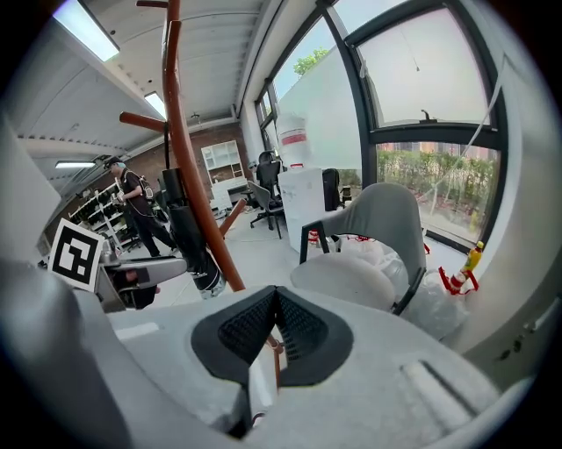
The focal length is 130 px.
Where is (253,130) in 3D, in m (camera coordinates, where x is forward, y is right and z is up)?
(2.699, -0.593, 2.112)

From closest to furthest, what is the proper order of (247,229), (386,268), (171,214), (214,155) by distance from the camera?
(171,214)
(386,268)
(247,229)
(214,155)

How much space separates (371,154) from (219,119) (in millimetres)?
3868

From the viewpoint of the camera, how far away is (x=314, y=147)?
1.517m

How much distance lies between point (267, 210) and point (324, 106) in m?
1.324

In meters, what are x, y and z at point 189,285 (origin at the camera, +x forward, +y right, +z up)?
(1.185, -0.964, -0.696)

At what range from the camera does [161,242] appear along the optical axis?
241.1 cm

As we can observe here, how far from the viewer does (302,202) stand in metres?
1.058

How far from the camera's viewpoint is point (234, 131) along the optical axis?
331.9 cm

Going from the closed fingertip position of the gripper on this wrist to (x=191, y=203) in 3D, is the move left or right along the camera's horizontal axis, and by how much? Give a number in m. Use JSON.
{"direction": "left", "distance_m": 0.139}

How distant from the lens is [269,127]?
8.098 feet

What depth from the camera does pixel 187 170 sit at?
0.596 ft

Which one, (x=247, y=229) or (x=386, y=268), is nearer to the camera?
(x=386, y=268)

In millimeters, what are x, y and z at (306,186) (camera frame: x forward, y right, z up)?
(1027, 216, 277)

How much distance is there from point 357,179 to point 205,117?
4.151 metres

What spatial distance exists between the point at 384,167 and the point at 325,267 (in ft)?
3.102

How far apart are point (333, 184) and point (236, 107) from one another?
3.456 meters

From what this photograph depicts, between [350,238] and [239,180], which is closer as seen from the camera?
[350,238]

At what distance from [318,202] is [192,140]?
3970 mm

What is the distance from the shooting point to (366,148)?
2.779 feet

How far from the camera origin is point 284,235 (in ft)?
5.881

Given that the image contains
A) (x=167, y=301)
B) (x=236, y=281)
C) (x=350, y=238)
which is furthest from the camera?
(x=167, y=301)

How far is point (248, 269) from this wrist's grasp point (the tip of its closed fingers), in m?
1.335

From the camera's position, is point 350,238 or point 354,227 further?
point 350,238

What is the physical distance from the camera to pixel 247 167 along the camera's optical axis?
12.330 ft

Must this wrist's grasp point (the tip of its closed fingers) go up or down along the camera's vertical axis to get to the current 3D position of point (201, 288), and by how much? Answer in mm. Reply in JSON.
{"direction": "down", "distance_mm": 80}

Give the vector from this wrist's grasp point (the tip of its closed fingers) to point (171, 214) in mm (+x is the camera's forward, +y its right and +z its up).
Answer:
(72, -165, 64)
